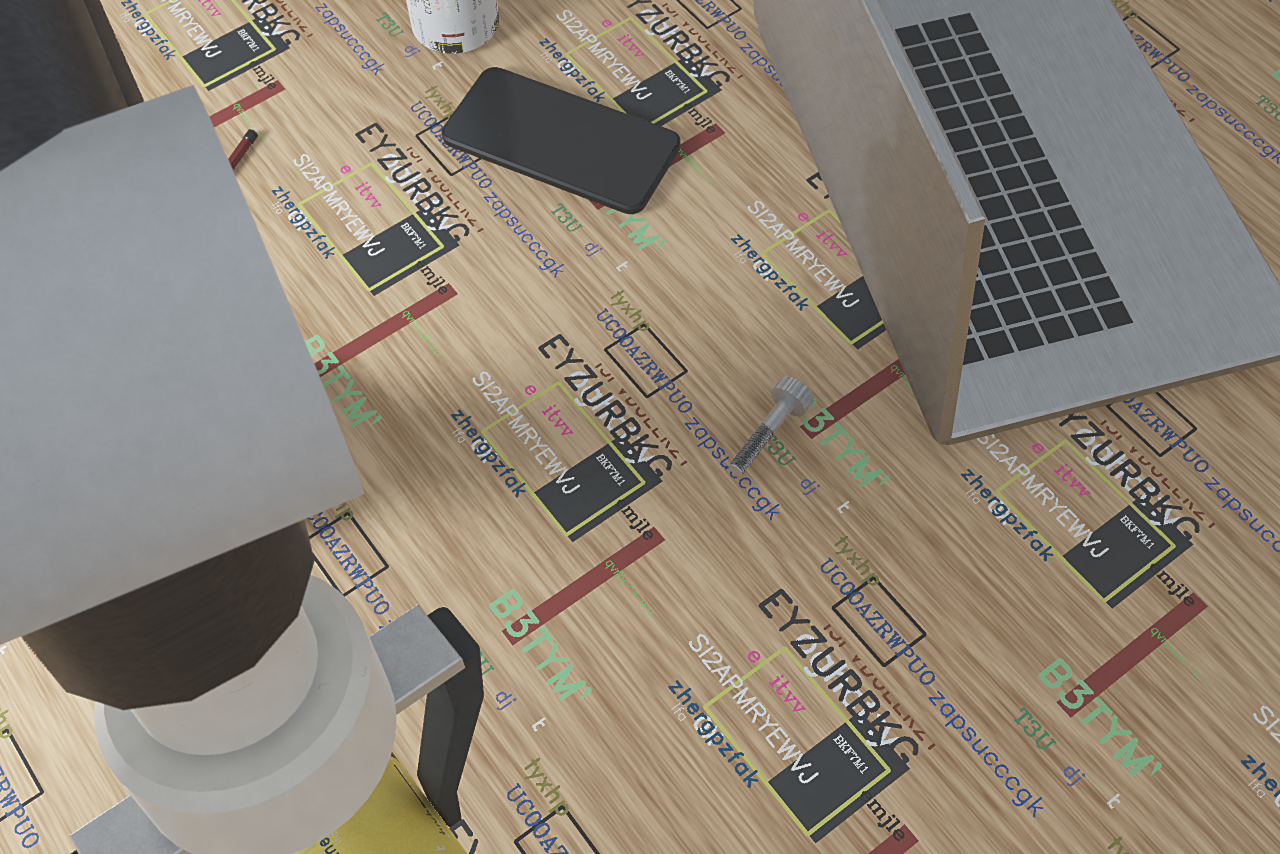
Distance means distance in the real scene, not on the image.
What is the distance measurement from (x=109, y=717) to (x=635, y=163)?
0.662m

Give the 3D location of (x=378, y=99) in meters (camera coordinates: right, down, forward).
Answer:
(-0.176, -0.220, 1.017)

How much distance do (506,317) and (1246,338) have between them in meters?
0.444

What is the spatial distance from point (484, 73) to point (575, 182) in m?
0.113

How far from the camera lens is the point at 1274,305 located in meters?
0.909

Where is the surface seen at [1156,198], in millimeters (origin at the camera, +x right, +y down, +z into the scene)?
(325, -144, 951)

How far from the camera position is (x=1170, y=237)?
0.935 meters

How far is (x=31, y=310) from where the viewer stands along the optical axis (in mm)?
250

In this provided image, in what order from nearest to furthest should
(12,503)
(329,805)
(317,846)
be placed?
(12,503)
(329,805)
(317,846)

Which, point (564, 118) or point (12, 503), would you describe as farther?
point (564, 118)

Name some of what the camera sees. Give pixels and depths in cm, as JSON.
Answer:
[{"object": "phone", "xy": [562, 140], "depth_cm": 98.6}, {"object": "bolt", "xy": [786, 404], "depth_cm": 87.5}]

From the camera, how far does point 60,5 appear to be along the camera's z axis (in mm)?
294

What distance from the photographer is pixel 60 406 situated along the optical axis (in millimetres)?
250

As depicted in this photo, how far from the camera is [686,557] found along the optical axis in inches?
33.32

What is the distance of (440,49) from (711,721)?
0.502 m

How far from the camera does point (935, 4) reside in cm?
103.6

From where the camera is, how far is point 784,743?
79.2 centimetres

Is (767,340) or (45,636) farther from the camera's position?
(767,340)
